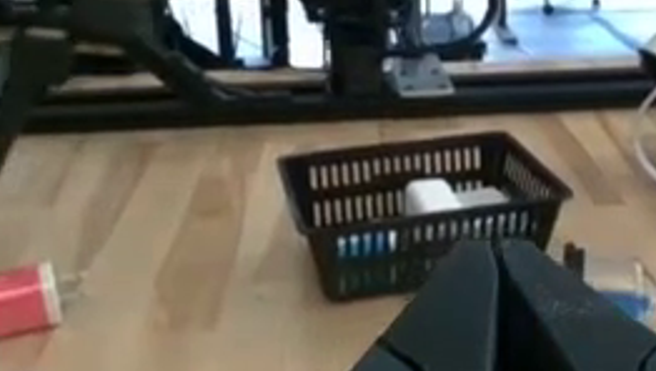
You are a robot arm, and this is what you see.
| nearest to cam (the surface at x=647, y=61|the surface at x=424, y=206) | The surface at x=424, y=206. |
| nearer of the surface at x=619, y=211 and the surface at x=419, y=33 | The surface at x=619, y=211. |
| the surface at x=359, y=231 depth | 44.2 centimeters. |
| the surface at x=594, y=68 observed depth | 79.7 centimeters. |
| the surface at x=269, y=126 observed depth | 74.5 centimeters. |
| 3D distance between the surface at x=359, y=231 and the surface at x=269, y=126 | 32.0 centimeters. |
